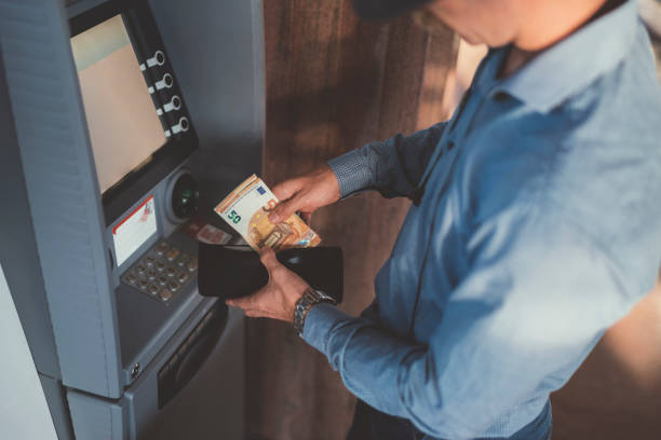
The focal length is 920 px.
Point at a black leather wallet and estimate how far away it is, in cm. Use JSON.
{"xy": [254, 275], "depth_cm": 126.1}
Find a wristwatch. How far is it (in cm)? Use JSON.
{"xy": [308, 305], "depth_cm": 116.2}
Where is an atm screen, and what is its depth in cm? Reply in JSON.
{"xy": [115, 101], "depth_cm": 122.7}
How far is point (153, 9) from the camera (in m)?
1.28
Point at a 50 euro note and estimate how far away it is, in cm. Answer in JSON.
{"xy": [258, 221], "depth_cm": 130.2}
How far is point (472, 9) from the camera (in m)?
0.94
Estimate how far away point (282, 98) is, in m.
1.53
